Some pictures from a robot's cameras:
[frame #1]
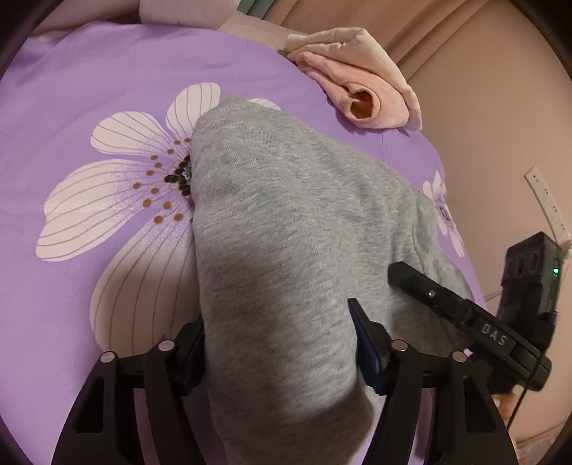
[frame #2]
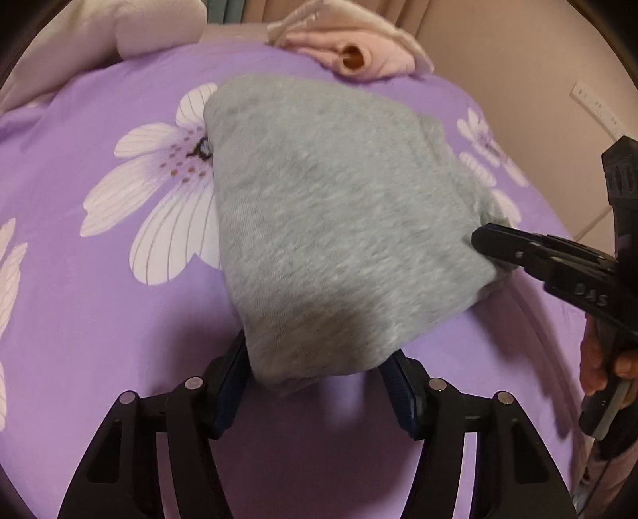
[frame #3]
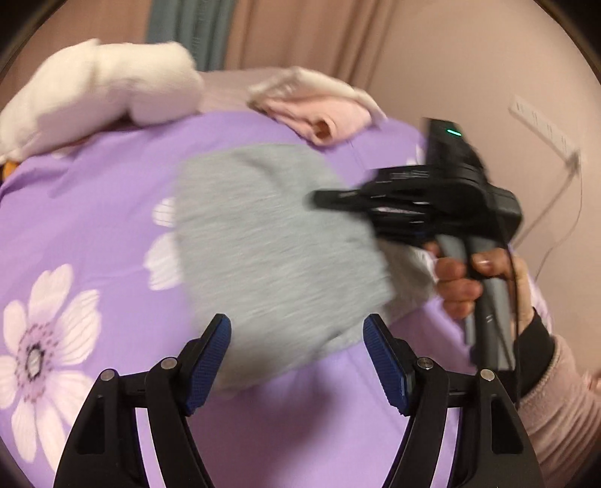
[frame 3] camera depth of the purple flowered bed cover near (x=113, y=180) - 26.7 centimeters
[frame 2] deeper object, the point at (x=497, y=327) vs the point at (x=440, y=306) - the point at (x=497, y=327)
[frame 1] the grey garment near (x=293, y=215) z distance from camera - 9.6 centimeters
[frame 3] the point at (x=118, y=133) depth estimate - 27.1 centimeters
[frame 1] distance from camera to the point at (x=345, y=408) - 6.6 centimeters
